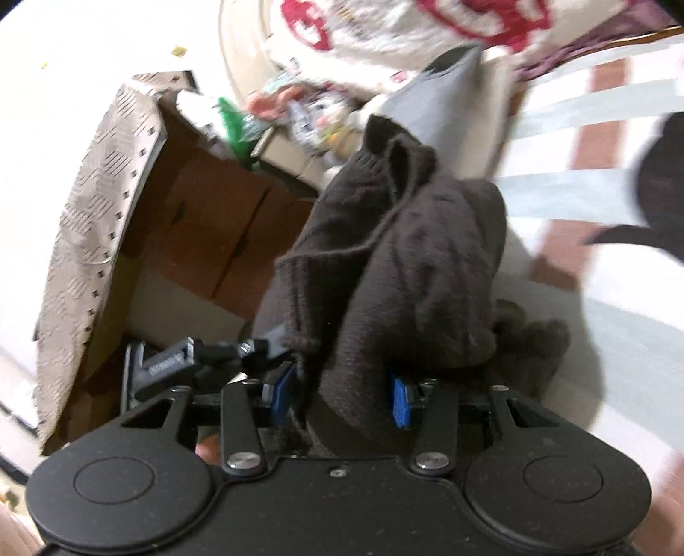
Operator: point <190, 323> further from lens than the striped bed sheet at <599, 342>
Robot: Yes.
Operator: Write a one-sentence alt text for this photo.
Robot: A robot gripper holds a bunched-up dark grey cloth over a bed, with a cardboard box and other household items behind it.
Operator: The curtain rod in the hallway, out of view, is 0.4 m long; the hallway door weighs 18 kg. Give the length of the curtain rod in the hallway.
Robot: 0.4 m
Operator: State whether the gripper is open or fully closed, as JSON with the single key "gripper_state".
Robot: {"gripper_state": "open"}
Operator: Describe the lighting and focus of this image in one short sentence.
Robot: The scene is brightly lit, with a washed-out wall at the upper left and a slightly soft focus overall.
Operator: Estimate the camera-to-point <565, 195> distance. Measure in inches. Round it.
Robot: The depth is 10 inches.
